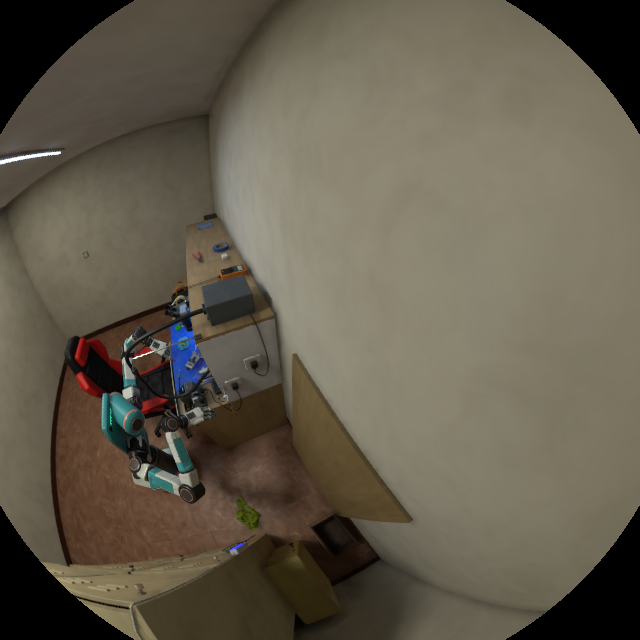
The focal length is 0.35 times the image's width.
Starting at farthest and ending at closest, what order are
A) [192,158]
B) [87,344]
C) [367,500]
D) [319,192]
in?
1. [192,158]
2. [87,344]
3. [367,500]
4. [319,192]

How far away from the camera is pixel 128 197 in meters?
1.612

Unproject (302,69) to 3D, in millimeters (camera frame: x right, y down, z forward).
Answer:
(-37, -527, 251)

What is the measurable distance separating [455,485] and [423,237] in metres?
0.411

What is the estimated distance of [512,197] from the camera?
0.122m

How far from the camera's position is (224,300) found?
80.7 cm

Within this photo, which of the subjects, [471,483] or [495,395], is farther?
[471,483]

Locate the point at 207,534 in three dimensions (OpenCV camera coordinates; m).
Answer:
(-0.867, 1.652, 0.981)

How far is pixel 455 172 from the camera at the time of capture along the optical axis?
0.161m

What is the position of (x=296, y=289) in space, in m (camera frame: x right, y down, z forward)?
(-0.069, -0.089, 0.643)

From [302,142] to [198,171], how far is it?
2.496 m

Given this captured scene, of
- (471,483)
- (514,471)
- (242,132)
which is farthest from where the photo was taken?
(242,132)

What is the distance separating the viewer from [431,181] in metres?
0.190

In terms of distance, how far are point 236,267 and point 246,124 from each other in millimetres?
739

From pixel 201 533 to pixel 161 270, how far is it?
2.999m

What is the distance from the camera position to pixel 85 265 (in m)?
1.661

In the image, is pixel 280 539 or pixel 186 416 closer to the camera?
pixel 186 416

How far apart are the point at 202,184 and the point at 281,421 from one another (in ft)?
8.913

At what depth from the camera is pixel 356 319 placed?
41.6 cm

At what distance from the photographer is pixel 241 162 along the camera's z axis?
794mm

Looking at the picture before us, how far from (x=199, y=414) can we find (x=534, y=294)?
1.130 metres

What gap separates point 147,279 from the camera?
7.774ft
